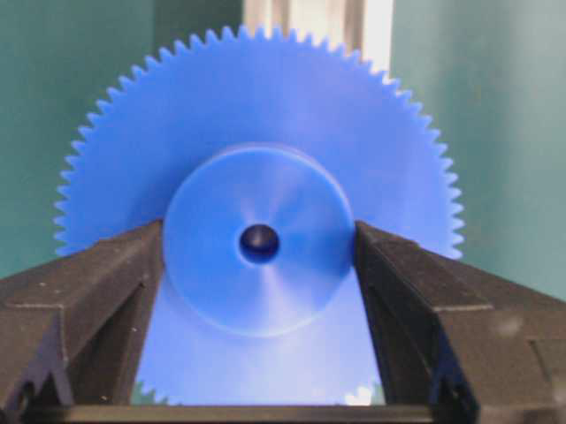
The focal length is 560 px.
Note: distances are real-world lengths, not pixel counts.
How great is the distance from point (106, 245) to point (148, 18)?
13.8 cm

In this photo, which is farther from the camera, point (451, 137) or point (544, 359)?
point (451, 137)

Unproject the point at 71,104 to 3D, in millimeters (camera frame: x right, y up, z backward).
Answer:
(-86, 44, -240)

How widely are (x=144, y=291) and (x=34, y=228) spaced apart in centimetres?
12.4

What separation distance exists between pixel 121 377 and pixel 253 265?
43mm

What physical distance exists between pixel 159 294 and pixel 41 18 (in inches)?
5.84

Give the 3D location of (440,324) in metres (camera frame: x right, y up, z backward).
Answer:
(0.029, -0.020, -0.098)

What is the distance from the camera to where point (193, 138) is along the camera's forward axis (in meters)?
0.153

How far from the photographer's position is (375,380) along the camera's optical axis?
6.54 inches

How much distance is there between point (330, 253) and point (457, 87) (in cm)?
11.9

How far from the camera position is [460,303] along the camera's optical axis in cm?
9.8

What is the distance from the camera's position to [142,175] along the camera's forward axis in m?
0.156

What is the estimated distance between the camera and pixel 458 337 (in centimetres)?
9.3

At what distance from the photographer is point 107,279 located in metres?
0.112

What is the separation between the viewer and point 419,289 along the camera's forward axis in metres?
0.108

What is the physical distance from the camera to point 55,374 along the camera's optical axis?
0.296 feet

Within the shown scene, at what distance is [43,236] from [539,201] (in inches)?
8.27

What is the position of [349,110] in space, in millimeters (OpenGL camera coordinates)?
(21, 27, -154)

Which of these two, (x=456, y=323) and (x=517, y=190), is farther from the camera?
(x=517, y=190)

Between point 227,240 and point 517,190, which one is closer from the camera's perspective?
point 227,240

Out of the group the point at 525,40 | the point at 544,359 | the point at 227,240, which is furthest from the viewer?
the point at 525,40

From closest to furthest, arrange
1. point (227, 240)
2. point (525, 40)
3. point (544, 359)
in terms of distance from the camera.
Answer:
point (544, 359) < point (227, 240) < point (525, 40)

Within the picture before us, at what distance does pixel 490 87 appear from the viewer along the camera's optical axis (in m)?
0.229
